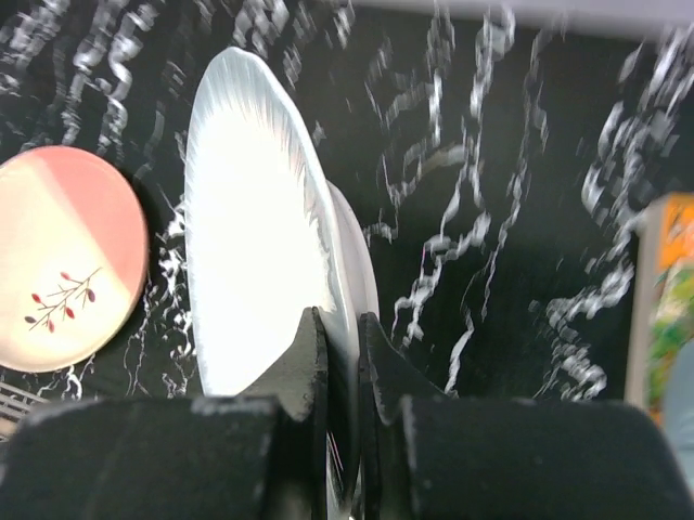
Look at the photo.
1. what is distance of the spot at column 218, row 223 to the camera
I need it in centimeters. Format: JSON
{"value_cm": 24.2}
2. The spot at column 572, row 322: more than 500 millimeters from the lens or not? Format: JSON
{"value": false}
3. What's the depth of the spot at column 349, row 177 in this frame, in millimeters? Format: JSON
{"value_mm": 360}
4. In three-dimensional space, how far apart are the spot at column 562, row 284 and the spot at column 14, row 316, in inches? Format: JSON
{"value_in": 19.0}
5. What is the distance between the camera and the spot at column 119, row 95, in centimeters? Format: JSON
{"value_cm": 41.2}
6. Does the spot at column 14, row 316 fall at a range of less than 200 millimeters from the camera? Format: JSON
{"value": false}
